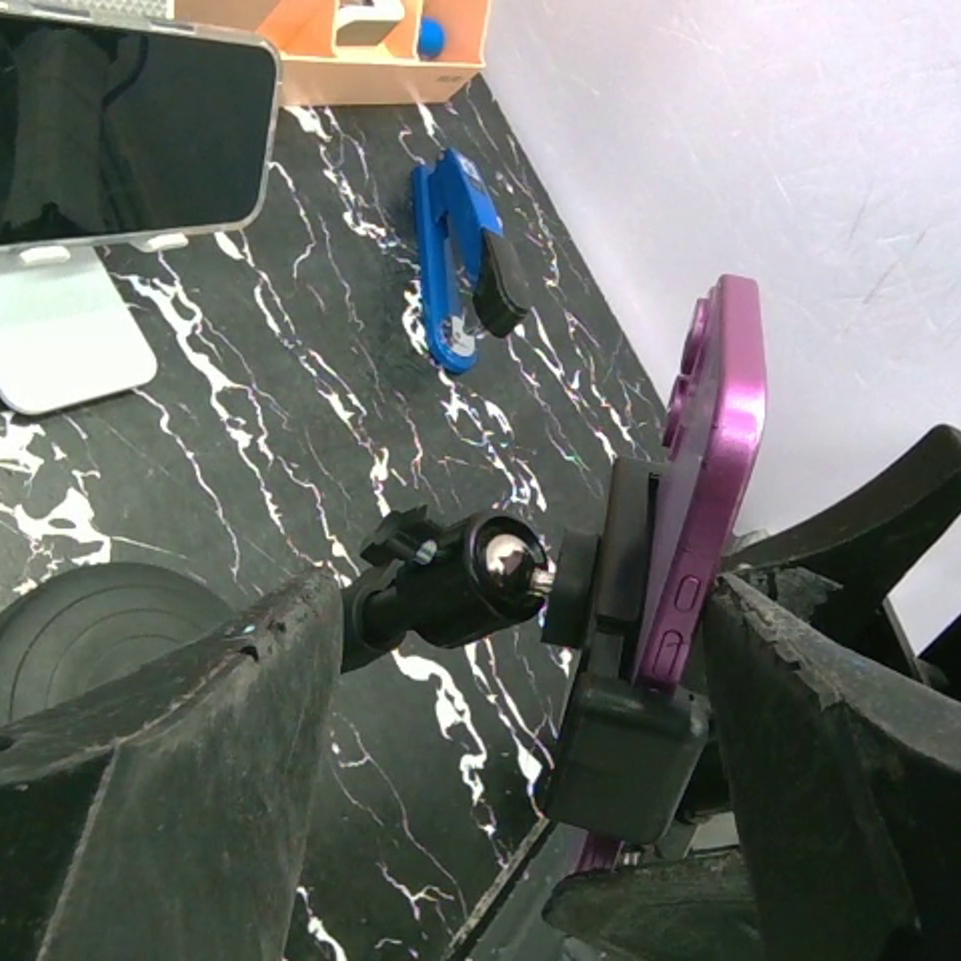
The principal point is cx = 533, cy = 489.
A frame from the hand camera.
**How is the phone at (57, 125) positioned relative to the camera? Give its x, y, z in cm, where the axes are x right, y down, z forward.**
(-15.1, -11.6, 27.2)

